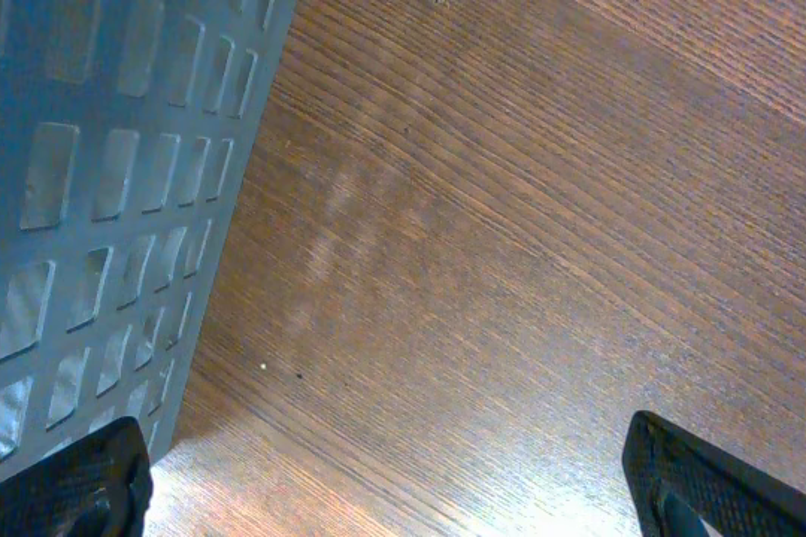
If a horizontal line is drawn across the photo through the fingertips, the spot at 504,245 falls above it.
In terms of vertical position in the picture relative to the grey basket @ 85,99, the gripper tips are further down.
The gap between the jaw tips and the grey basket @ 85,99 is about 104 mm.
